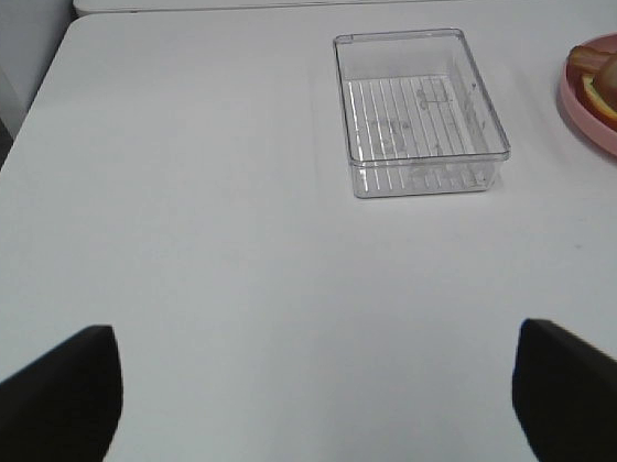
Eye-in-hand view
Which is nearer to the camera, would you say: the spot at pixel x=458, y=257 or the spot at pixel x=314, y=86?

the spot at pixel x=458, y=257

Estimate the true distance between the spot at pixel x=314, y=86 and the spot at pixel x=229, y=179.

6.3 inches

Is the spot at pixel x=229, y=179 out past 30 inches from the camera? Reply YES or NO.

NO

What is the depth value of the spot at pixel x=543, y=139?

20.5 inches

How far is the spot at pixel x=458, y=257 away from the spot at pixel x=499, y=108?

7.9 inches

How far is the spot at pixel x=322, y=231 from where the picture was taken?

18.0 inches

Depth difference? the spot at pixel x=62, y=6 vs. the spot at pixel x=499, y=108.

4.9 inches

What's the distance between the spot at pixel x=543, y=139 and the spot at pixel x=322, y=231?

9.5 inches

